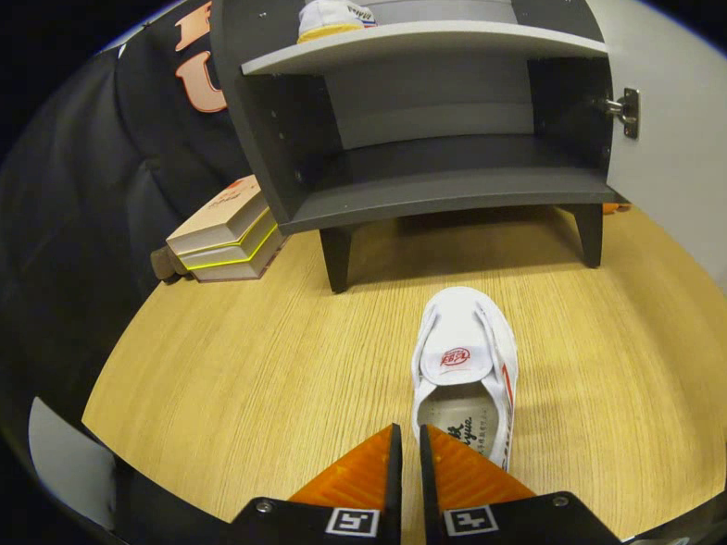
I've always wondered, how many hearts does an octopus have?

An octopus has three hearts.

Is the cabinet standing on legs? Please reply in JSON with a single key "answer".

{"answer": "yes"}

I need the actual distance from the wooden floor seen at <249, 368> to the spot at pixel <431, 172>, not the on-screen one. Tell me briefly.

I'd say 31.9 cm.

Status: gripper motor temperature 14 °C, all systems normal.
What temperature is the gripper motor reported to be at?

14 °C

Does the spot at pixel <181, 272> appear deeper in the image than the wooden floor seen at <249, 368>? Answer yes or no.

Yes

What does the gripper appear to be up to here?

It seems to be about to pick up a shoe, perhaps to put it in the open cabinet.

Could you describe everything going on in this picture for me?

A gripper with orange and black fingers is pointed at a white slip-on style shoe on a light wood-grain surface. Behind the shoe stands a dark grey cabinet on short legs with its door open and a white and yellow item on its upper shelf. Stacked books or book-like boxes sit to the left, in front of dark fabric with orange lettering.

